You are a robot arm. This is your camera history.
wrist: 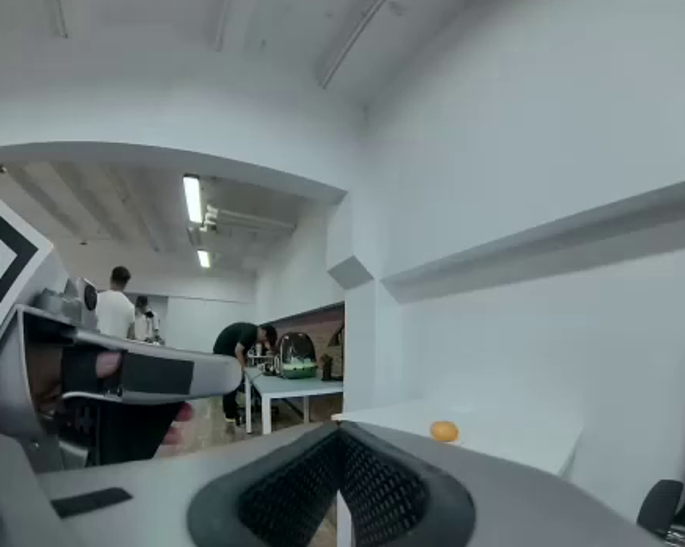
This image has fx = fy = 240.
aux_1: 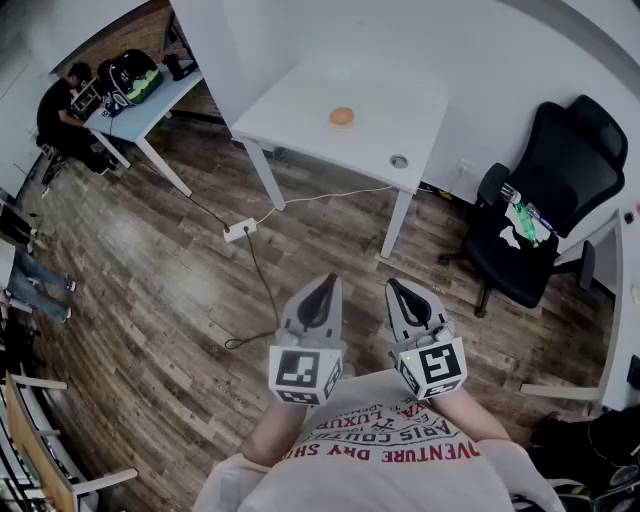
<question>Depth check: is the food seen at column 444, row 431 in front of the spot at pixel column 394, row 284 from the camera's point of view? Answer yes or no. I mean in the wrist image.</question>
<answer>Yes</answer>
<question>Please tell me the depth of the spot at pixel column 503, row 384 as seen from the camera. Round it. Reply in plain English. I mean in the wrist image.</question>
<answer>Around 0.8 metres.</answer>
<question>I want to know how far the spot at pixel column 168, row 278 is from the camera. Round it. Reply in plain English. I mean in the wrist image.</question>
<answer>Close to 5.1 metres.</answer>
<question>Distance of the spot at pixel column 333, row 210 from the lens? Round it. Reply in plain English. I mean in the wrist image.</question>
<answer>About 1.9 metres from the camera.</answer>
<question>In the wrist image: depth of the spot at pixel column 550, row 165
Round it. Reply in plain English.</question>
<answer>It's roughly 0.7 metres from the lens.</answer>
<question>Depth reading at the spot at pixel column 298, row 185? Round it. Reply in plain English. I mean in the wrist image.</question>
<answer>Roughly 1.7 metres.</answer>
